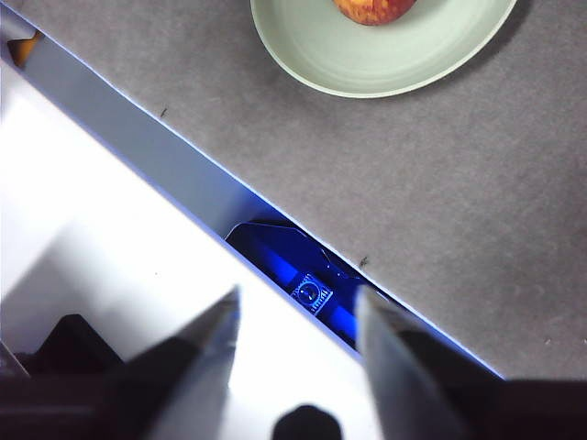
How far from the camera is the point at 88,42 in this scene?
398 mm

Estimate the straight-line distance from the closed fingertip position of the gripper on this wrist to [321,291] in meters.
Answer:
0.77

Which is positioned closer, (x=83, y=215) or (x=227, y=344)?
(x=227, y=344)

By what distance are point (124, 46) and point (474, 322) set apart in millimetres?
378

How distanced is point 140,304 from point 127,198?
10.1 cm

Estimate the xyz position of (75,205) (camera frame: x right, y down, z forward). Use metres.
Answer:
(-0.219, -0.013, 0.405)

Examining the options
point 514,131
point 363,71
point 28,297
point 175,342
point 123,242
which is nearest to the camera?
point 175,342

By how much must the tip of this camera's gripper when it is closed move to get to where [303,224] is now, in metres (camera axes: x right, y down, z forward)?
(0.002, -0.022, 0.185)

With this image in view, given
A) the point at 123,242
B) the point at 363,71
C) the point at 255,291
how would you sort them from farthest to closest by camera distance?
the point at 123,242
the point at 255,291
the point at 363,71

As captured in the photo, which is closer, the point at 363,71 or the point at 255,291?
the point at 363,71

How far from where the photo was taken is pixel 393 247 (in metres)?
0.30

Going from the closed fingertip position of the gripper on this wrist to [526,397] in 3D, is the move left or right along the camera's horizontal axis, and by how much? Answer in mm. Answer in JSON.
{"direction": "right", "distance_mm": 31}

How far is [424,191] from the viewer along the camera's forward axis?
0.30m

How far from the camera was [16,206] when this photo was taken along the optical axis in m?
0.42

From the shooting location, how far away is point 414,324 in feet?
0.35

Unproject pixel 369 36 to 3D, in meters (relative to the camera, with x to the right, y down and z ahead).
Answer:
(0.053, -0.141, 0.320)

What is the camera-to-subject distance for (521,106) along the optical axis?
0.28 meters

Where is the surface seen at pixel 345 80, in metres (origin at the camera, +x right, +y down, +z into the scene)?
(0.034, -0.106, 0.316)

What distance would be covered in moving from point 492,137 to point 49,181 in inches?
15.99

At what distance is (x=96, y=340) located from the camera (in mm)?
392

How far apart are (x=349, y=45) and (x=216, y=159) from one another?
140mm

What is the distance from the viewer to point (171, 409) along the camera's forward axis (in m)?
0.08

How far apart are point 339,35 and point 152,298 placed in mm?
278

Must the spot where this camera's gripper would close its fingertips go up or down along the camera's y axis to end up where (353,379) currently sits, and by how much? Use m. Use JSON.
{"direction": "down", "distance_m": 0.097}

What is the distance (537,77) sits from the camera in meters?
0.28

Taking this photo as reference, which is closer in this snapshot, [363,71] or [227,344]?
[227,344]
